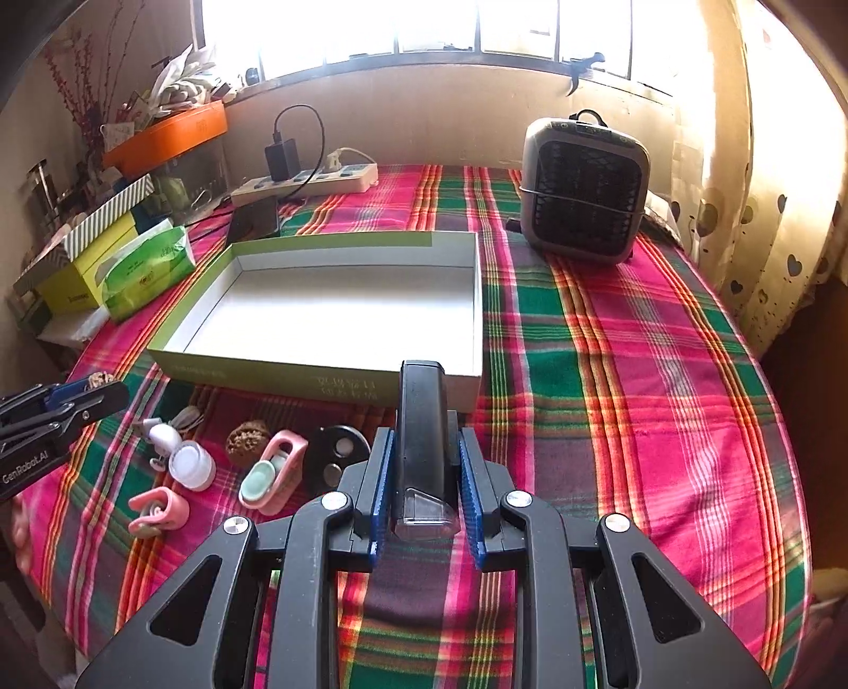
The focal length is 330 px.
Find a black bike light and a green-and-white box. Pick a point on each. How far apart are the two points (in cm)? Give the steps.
Black bike light: pixel (425, 505), depth ≈ 8.9 cm
Green-and-white box: pixel (319, 317), depth ≈ 24.2 cm
Gap in the image plane ≈ 10.9 cm
Depth gap = 24.2 - 8.9 = 15.3 cm
Distance = √(gap in the image plane² + depth gap²) = √(10.9² + 15.3²) = 18.8 cm
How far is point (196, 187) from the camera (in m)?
0.47
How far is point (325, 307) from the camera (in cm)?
24.9
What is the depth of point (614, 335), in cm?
21.9
